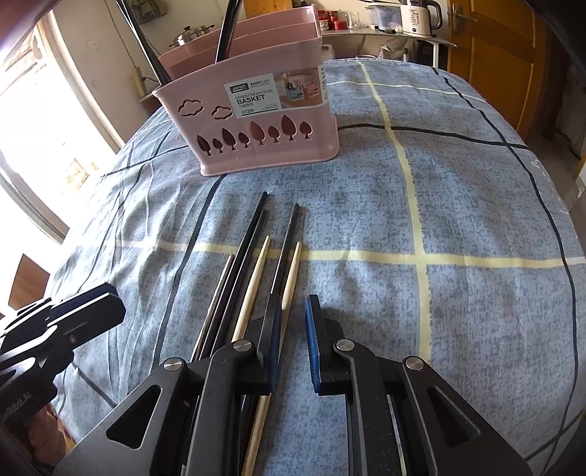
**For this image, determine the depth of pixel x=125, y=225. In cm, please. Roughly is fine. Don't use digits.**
Twenty-one centimetres.

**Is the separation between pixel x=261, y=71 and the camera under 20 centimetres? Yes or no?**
Yes.

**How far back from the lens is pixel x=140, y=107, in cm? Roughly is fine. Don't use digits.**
One hundred two centimetres.

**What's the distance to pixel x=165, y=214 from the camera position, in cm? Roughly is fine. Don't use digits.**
Twenty centimetres.

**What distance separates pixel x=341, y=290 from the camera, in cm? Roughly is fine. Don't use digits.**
Thirteen centimetres.

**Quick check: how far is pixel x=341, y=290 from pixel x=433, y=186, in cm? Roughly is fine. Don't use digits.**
Eleven centimetres.

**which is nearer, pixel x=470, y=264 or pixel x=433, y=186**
Pixel x=470, y=264.

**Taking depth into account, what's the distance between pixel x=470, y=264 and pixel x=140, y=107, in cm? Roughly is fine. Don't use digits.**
One hundred seventy-one centimetres.

